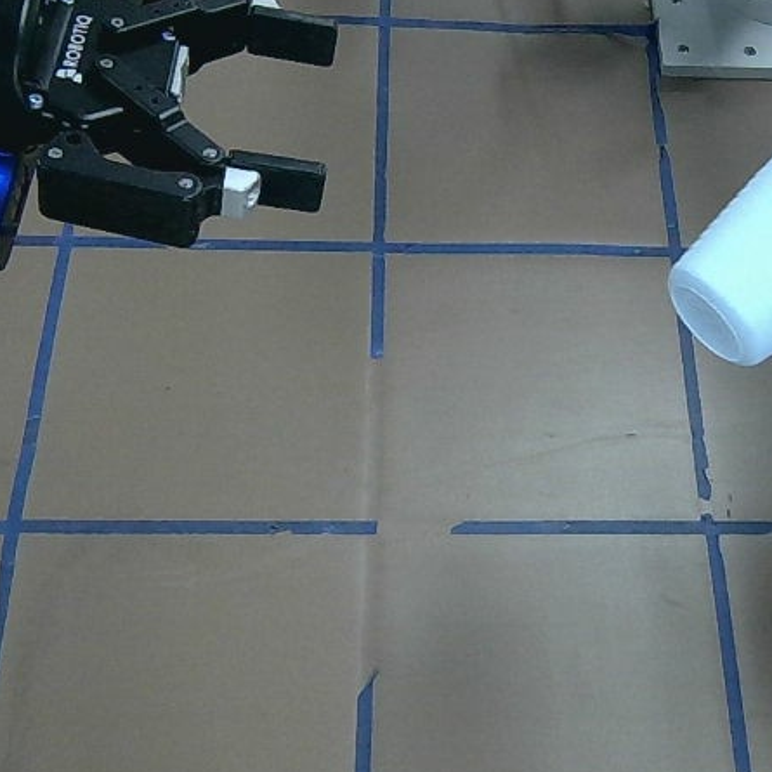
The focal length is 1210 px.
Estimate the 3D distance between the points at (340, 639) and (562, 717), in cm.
15.6
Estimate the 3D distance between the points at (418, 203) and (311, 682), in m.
0.40
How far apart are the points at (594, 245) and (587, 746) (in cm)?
39.6
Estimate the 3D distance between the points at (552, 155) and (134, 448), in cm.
42.1
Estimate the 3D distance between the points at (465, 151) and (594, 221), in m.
0.13
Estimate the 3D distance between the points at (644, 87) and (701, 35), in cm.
8.0
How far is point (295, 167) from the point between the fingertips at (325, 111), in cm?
4.9
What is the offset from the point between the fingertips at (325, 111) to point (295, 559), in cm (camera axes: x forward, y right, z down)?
33.2, -6.1, 24.5
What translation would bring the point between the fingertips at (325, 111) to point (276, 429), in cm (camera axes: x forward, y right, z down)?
38.3, -8.2, 15.9
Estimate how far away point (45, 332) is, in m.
0.92
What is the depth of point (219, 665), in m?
0.80
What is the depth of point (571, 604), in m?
0.83
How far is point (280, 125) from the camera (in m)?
1.03
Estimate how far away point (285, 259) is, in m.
0.95
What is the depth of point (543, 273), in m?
0.96
